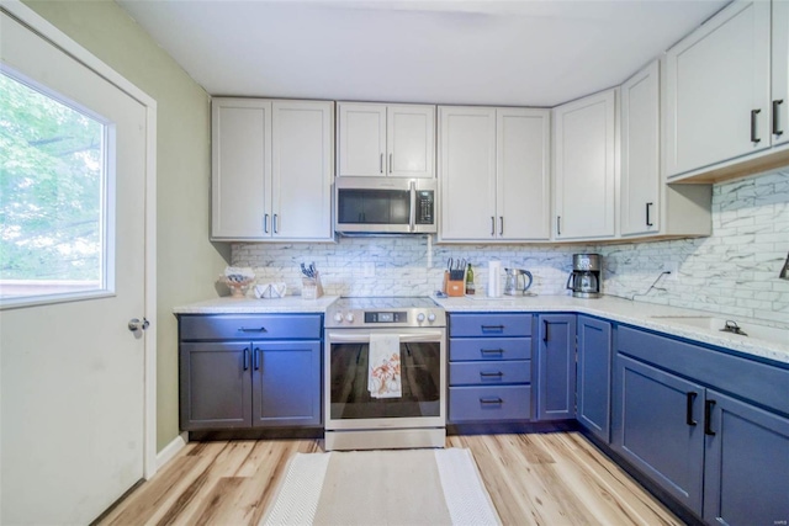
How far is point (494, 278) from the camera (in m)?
2.350
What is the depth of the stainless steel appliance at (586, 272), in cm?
232.6
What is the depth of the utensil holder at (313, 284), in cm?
221.5
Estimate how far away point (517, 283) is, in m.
2.511
